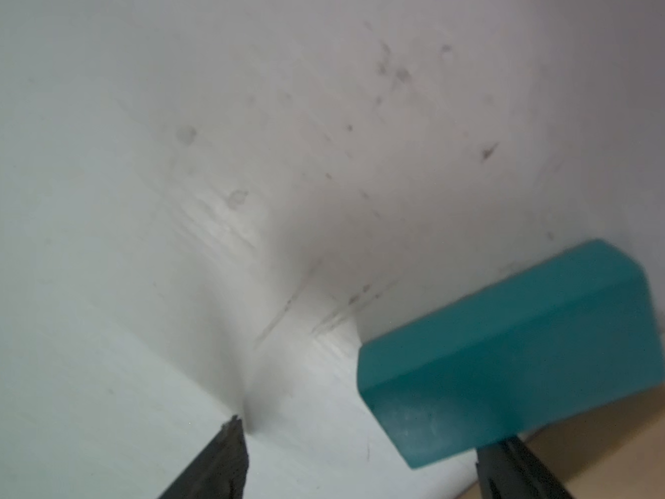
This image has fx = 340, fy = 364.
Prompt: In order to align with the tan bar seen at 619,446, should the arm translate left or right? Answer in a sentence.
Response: Measured against the claw, the tan bar seen at 619,446 lies right.

